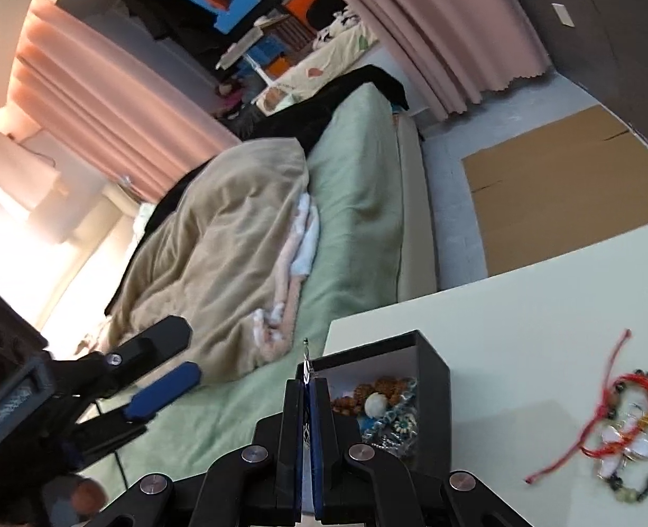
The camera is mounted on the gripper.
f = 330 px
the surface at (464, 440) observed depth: 17.6 cm
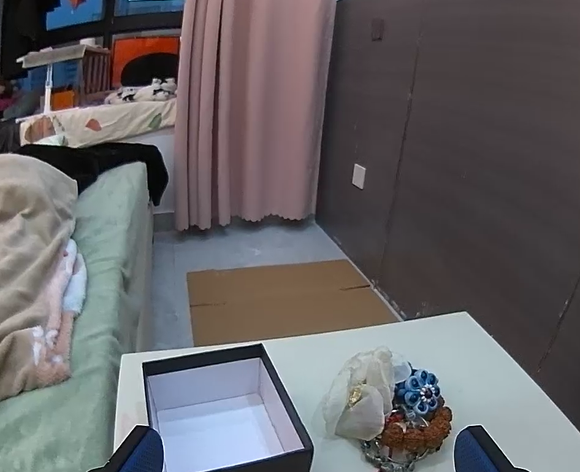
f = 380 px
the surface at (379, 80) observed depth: 131.8 cm
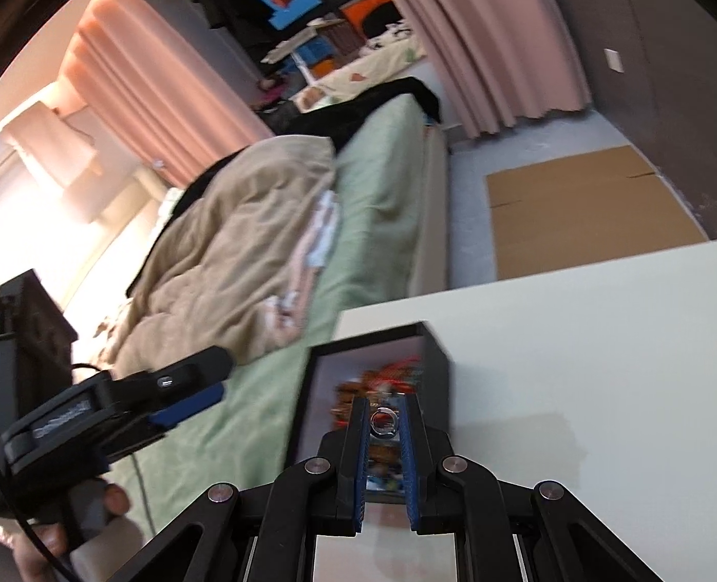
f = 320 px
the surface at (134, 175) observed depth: 183.6 cm
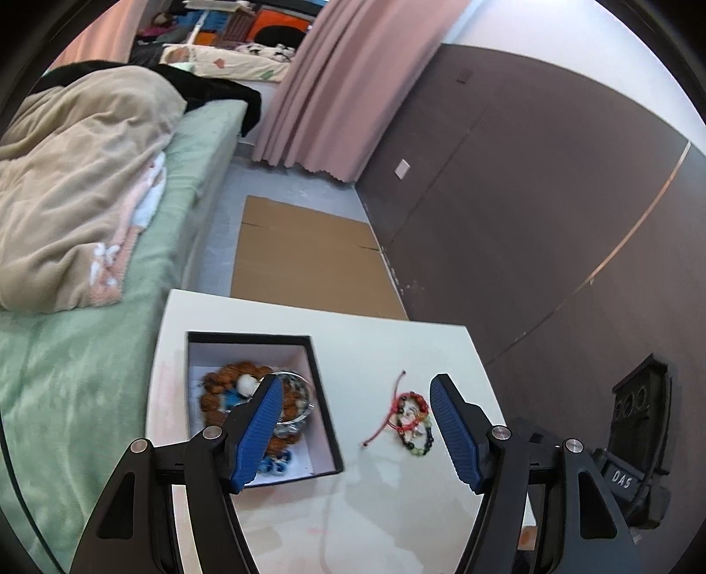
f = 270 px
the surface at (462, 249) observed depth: 88.6 cm
